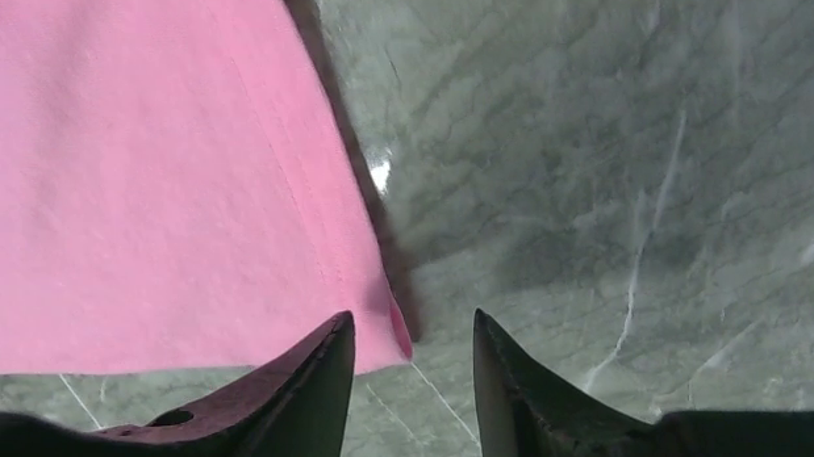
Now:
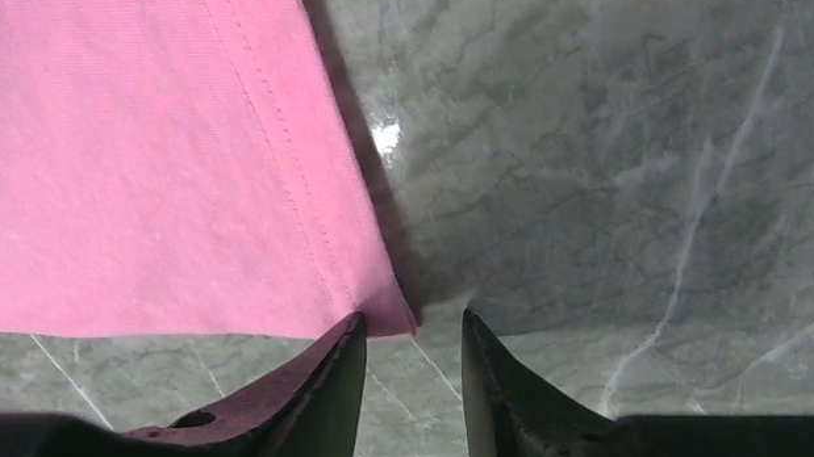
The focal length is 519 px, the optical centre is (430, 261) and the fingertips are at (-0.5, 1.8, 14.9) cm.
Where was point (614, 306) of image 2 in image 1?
[581, 326]
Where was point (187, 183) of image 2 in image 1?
[222, 233]
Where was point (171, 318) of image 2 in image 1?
[198, 352]
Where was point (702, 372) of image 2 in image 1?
[659, 379]
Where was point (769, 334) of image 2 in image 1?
[708, 343]
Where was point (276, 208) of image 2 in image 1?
[298, 251]
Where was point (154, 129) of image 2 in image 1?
[197, 190]
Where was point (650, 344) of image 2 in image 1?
[613, 357]
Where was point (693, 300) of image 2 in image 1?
[644, 317]
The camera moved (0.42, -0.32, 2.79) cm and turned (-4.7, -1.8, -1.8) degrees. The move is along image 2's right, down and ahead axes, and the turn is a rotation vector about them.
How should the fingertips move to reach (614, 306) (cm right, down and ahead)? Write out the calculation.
Match in image 1: (581, 326)
Lens distortion: small
Corrected for the turn = (581, 326) rotated by (4.7, 1.8, 1.8) degrees = (596, 288)
Parallax in x = 596 − 614 = -18 px
Pixels from centre = 596 − 430 = 166 px
Depth = (focal length × move right − pixels from centre × move ahead) / parallax = (519 × 0.42 − 166 × 2.79) / (-18) = (217.98 − 463.14) / (-18) = -245.16 / (-18) = 13.6 cm
Right of the camera = (x − centre x) × depth / focal length = (614 − 430) × 13.6 / 519 = 4.8 cm
Down from the camera = (y − centre y) × depth / focal length = (306 − 261) × 13.6 / 519 = 1.2 cm
From the fingertips = (right, down, depth) − fingertips = (4.8, 1.2, 13.6) − (-0.5, 1.8, 14.9) = (5.3, -0.6, -1.3) cm
Between the fingers? no
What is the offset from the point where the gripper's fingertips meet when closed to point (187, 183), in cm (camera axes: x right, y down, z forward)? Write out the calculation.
Match in image 1: (222, 233)
Lens distortion: small
Corrected for the turn = (222, 233) rotated by (4.7, 1.8, 1.8) degrees = (241, 184)
Parallax in x = 241 − 187 = 54 px
Pixels from centre = 241 − 430 = -189 px
Depth = (focal length × move right − pixels from centre × move ahead) / parallax = (519 × 0.42 − (-189) × 2.79) / 54 = (217.98 − (-527.31)) / 54 = 745.29 / 54 = 13.8 cm
Right of the camera = (x − centre x) × depth / focal length = (187 − 430) × 13.8 / 519 = -6.5 cm
Down from the camera = (y − centre y) × depth / focal length = (183 − 261) × 13.8 / 519 = -2.1 cm
From the fingertips = (right, down, depth) − fingertips = (-6.5, -2.1, 13.8) − (-0.5, 1.8, 14.9) = (-6.0, -3.9, -1.1) cm
Between the fingers? no
